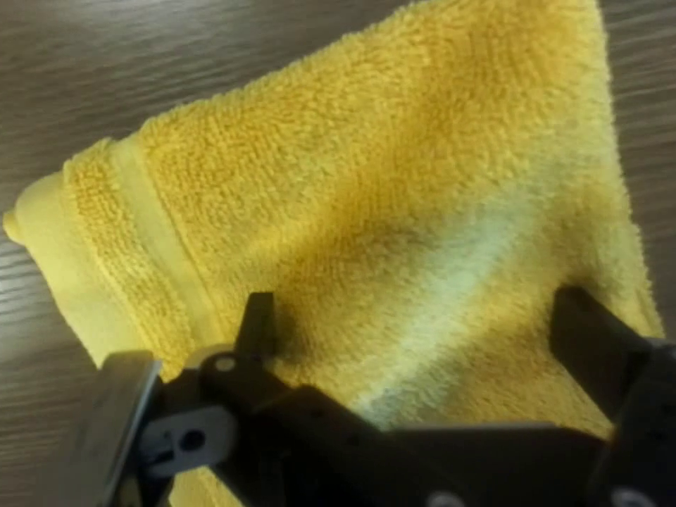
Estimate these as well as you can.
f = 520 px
**Question:** How far does the point at column 44, row 210 lie from the point of view of this shot? Use millimetres. Digits only.
**Answer:** 152

**Question:** How far does the camera sit from the point at column 555, row 471? Use millimetres. Digits only.
**Answer:** 85

**Question:** How far does the camera sit from the point at column 108, row 253? Use millimetres. Digits only.
**Answer:** 152

